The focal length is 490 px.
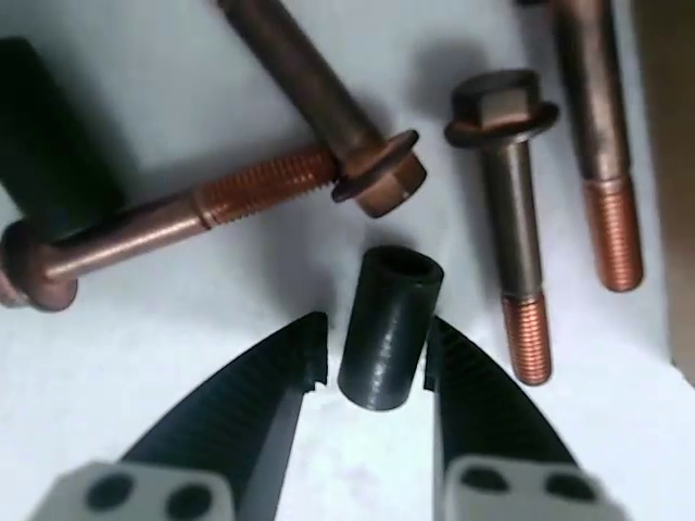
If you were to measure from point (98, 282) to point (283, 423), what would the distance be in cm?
6.2

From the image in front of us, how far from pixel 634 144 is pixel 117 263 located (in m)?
0.122

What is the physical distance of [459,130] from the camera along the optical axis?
100 mm

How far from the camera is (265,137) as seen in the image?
111mm

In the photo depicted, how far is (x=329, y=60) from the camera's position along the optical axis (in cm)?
10.4

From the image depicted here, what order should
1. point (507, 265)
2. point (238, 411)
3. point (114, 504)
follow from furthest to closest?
point (507, 265) → point (238, 411) → point (114, 504)

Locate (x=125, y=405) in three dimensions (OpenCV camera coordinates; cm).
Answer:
(-6.3, 4.4, 14.2)

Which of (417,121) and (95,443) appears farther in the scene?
(95,443)

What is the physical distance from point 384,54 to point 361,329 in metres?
0.063

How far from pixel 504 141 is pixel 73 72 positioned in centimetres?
9.0

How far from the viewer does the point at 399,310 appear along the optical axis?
4.55 inches

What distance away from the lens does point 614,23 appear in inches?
3.72

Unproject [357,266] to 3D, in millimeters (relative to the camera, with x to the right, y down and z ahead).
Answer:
(4, 3, 127)

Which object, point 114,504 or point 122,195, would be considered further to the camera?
point 122,195

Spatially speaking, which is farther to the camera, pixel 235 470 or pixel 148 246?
pixel 148 246

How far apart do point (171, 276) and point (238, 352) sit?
2.8 cm

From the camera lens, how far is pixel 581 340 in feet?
0.440

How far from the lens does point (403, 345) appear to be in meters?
0.120

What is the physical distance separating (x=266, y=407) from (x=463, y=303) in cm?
6.2

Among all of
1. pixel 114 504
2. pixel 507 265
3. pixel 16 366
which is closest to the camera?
pixel 114 504

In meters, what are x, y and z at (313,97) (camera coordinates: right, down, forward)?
(-0.006, -0.032, 0.099)

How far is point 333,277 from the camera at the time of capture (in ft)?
0.419

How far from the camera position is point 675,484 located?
0.158m
